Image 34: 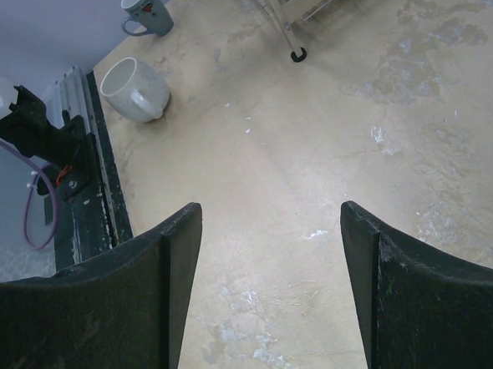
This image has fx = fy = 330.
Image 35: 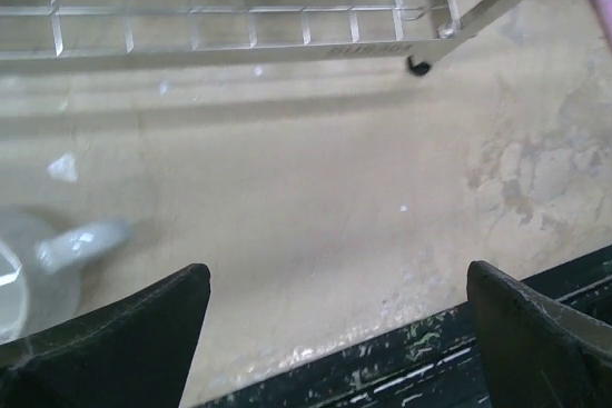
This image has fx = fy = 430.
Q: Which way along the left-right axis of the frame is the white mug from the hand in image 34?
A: Left.
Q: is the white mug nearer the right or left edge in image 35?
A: Left.
